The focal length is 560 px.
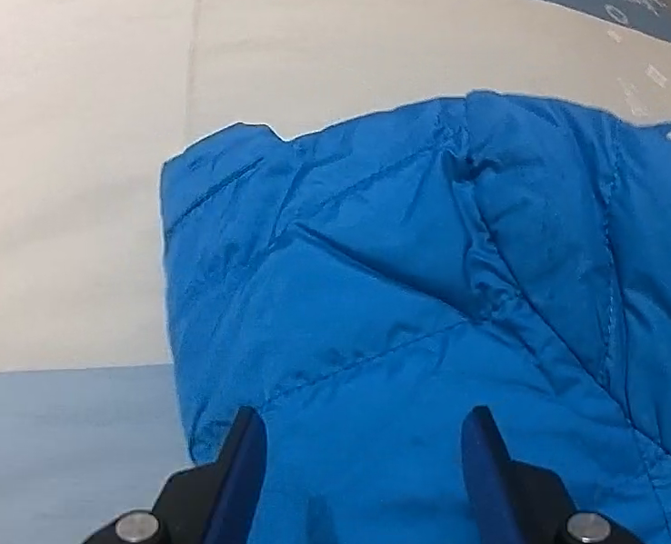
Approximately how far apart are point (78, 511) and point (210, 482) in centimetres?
16.8

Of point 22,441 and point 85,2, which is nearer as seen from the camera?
point 22,441

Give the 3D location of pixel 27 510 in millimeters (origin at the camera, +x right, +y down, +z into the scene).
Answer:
(-137, 103, 203)

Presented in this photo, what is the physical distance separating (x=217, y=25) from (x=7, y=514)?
1.103ft

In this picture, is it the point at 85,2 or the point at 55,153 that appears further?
the point at 85,2

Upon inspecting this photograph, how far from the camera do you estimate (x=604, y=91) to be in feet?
1.47

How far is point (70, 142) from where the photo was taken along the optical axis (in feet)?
0.98

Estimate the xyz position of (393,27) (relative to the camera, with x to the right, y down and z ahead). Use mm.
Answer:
(44, -195, 414)

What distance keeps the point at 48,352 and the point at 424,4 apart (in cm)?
39.8

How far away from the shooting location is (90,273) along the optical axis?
0.26 meters

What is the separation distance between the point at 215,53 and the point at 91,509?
0.29 meters

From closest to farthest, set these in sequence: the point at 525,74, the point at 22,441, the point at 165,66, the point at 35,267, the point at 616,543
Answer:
the point at 616,543 < the point at 22,441 < the point at 35,267 < the point at 165,66 < the point at 525,74

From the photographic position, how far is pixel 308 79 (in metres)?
0.36

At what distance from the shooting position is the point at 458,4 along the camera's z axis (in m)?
0.46

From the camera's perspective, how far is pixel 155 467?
0.23 meters

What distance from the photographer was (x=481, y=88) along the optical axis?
1.316 feet

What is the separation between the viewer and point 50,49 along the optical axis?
330 millimetres

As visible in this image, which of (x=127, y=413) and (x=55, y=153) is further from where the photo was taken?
(x=55, y=153)

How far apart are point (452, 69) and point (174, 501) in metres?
0.39

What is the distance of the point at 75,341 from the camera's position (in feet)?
0.81

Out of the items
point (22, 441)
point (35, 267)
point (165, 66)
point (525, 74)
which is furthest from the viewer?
point (525, 74)

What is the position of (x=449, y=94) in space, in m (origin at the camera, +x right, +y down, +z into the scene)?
(0.082, -0.129, 0.387)

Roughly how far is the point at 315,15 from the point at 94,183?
0.22m
